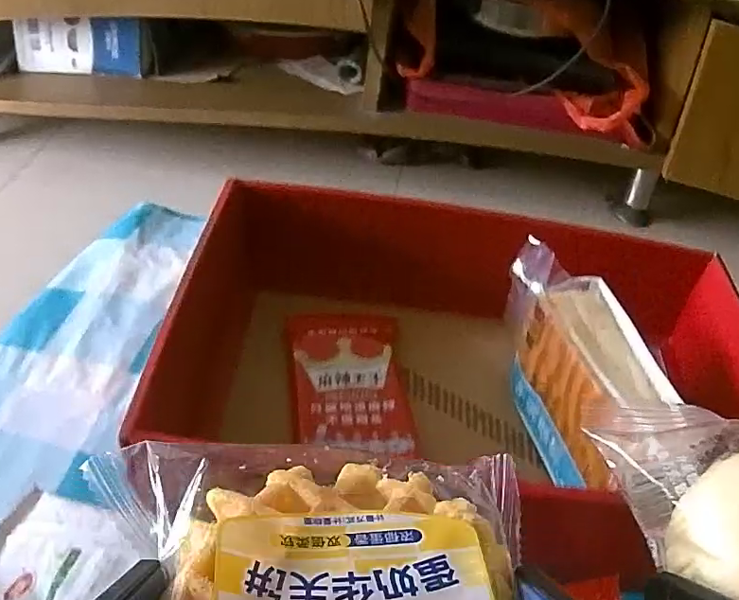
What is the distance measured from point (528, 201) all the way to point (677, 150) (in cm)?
24.9

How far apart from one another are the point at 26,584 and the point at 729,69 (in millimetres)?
894

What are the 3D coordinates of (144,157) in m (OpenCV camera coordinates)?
(-0.342, -0.228, 1.044)

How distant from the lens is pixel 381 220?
38.2cm

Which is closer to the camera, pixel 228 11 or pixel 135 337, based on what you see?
pixel 135 337

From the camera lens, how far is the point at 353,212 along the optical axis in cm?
38.0

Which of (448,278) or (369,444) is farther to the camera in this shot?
(448,278)

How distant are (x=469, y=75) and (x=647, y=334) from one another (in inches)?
23.66

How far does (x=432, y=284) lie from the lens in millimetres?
400

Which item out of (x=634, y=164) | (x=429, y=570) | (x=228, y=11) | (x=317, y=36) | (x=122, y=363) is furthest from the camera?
(x=317, y=36)

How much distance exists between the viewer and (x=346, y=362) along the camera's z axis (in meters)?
0.356

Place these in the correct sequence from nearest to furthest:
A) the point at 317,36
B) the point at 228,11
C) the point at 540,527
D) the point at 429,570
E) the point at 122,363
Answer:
the point at 429,570, the point at 540,527, the point at 122,363, the point at 228,11, the point at 317,36

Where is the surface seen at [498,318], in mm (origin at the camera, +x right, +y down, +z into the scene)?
(75, 10, 409)

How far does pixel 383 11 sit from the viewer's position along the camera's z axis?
844 mm

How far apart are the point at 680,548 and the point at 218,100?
35.73 inches

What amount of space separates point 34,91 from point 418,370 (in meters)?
0.883

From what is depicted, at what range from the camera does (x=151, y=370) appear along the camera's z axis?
0.857ft

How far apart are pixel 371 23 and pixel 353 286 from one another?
574 millimetres

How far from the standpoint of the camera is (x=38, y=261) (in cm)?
84.1

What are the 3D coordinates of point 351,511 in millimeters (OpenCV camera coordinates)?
(-4, 45, 148)

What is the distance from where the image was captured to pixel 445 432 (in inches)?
13.45

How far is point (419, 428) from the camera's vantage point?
1.119ft

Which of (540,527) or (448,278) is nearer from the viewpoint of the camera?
(540,527)
